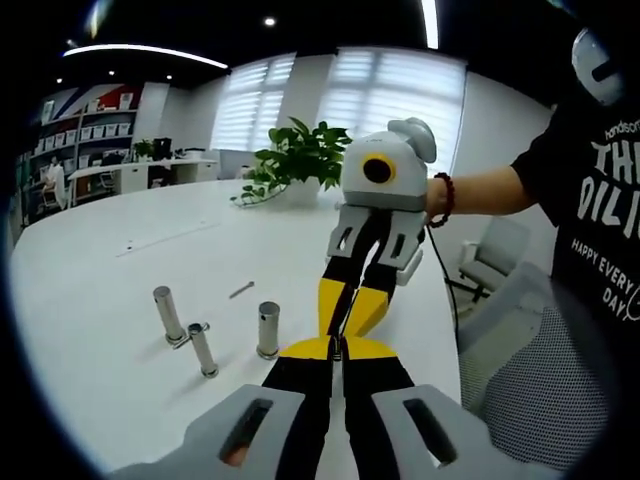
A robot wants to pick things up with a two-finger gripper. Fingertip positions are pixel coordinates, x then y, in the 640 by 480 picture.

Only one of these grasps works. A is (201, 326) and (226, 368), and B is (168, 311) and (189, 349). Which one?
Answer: A

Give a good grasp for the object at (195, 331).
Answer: [[185, 354], [223, 342]]

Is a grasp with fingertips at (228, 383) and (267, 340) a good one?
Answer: No

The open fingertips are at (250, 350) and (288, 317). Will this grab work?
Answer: Yes

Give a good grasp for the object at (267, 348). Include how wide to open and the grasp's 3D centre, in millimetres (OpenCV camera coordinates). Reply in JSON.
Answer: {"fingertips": [[247, 329], [288, 332]], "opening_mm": 41, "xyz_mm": [-63, 86, 187]}

